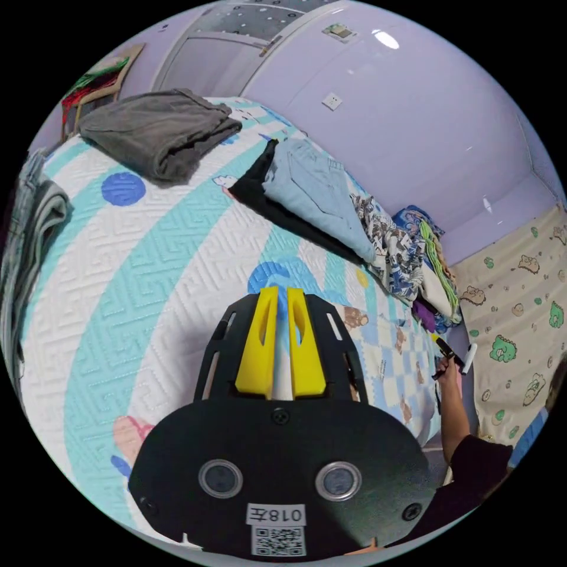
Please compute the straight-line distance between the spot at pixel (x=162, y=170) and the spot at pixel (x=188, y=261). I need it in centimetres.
Approx. 15.5 centimetres.
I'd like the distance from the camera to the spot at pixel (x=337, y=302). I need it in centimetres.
Approx. 36.2 centimetres.
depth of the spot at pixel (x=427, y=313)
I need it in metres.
Approx. 0.678 metres.
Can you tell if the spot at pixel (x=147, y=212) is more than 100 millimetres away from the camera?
Yep.
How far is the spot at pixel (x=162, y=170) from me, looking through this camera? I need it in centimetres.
Approx. 17.0 centimetres.
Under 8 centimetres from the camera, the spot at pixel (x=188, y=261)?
Nope.
